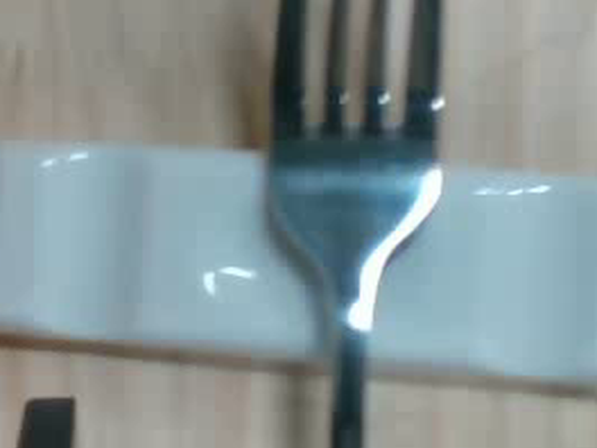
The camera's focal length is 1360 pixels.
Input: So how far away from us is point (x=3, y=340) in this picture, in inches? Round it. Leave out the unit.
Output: 10
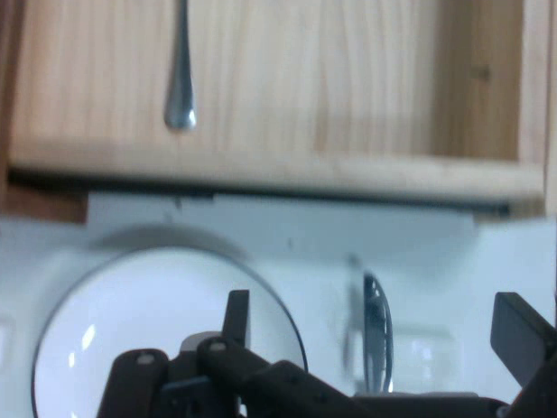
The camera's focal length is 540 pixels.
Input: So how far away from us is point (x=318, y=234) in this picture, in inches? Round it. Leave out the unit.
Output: 15
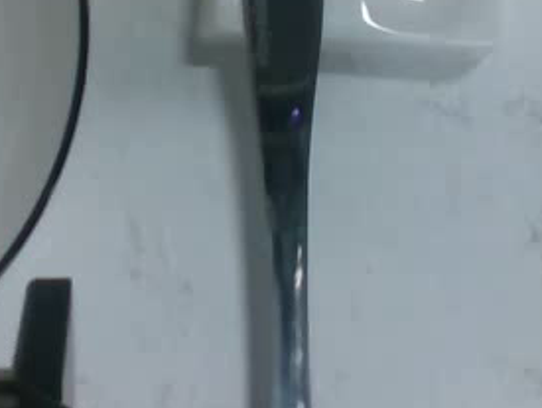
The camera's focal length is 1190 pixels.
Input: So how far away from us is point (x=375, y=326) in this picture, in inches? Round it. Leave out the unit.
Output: 12
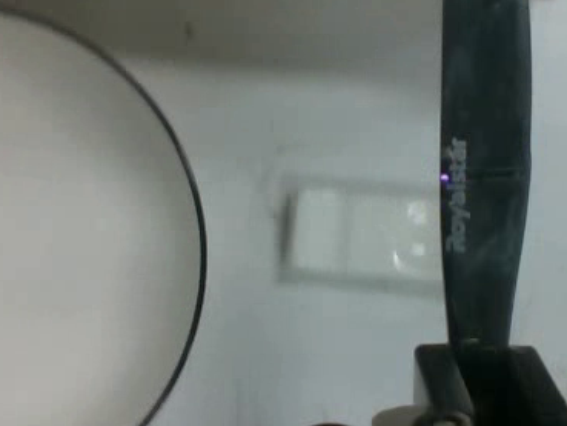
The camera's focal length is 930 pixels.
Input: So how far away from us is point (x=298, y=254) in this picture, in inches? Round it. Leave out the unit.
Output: 14
